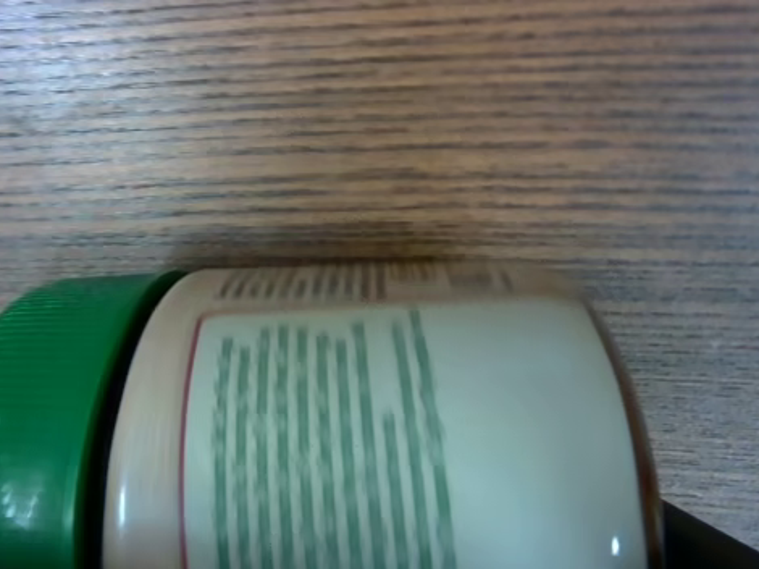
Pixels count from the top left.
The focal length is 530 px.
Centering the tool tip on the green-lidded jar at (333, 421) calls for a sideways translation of 0.4 centimetres right.
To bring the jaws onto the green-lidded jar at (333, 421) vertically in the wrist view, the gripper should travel 3.3 centimetres up.
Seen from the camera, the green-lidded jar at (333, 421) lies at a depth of 6.0 centimetres.
